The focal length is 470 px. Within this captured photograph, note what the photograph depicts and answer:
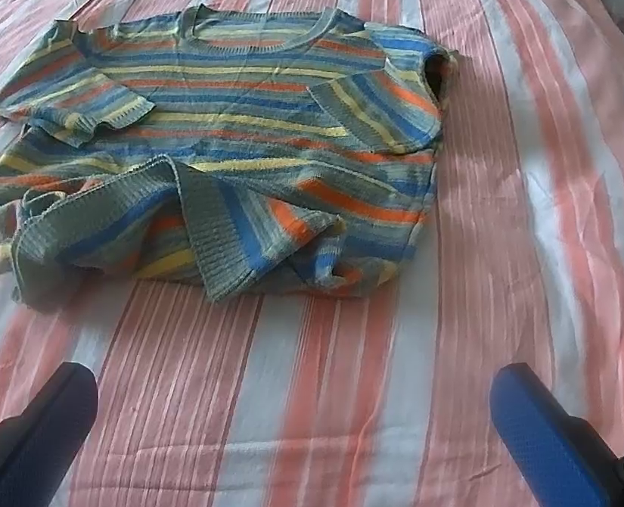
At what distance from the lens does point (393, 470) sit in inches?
8.98

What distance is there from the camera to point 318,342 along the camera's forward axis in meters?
0.27

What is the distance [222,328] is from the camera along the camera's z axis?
26.7 cm

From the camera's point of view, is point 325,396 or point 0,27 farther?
point 0,27

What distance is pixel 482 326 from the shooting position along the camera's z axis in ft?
0.90

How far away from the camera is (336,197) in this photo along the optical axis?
0.31 meters

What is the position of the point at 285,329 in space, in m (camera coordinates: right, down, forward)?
(-0.015, 0.044, 0.268)

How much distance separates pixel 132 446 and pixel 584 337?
0.29 meters

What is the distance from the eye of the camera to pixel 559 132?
38.3cm

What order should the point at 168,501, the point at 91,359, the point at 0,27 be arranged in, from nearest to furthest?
1. the point at 168,501
2. the point at 91,359
3. the point at 0,27

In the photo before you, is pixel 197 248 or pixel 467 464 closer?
pixel 467 464

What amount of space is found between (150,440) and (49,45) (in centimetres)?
42.8

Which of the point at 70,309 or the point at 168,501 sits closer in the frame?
the point at 168,501

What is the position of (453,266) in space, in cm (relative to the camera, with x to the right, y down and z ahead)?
(9.4, 0.9, 29.8)

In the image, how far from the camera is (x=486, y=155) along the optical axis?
0.36m

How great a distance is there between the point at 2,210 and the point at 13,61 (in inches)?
11.26

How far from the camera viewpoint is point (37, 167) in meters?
0.33

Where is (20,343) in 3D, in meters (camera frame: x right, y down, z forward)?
(-0.187, 0.061, 0.252)

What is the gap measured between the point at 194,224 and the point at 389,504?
198 mm

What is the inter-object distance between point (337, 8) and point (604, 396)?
1.624ft

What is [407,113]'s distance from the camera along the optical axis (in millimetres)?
387

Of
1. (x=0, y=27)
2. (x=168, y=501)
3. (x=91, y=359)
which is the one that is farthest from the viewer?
(x=0, y=27)

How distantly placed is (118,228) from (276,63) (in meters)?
0.25
